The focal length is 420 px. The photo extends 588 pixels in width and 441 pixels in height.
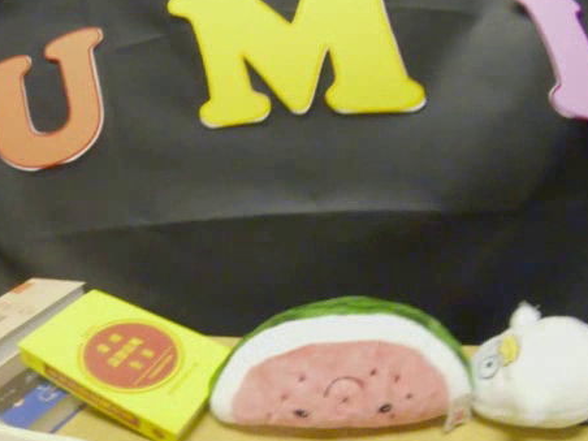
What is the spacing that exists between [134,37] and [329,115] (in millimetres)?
352

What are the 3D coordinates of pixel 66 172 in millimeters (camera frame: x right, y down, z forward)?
(-397, -120, 682)

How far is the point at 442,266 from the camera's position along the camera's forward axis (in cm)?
60.9

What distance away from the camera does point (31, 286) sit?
1.989ft

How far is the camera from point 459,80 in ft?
1.798

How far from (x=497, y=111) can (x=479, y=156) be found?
0.090 meters

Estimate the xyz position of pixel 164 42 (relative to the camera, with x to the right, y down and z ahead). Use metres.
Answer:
(-0.179, -0.349, 0.610)

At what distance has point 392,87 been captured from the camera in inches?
22.47

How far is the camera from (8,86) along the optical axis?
667mm

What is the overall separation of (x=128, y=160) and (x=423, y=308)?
546 millimetres

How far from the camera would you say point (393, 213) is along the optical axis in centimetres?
60.6

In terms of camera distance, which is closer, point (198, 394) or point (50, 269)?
point (198, 394)

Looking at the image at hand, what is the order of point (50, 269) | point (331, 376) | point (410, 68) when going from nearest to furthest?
point (331, 376) < point (410, 68) < point (50, 269)

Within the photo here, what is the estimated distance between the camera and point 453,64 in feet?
1.789

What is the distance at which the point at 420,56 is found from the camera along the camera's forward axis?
55.2cm

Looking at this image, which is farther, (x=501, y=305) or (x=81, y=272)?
(x=81, y=272)

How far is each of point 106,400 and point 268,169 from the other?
1.403 ft

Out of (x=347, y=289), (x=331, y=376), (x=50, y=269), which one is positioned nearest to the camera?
(x=331, y=376)

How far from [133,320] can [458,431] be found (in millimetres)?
451

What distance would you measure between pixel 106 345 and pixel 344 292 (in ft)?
1.192

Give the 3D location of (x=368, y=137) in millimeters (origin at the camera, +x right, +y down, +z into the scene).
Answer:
(112, -141, 592)

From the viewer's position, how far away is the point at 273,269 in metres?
0.654
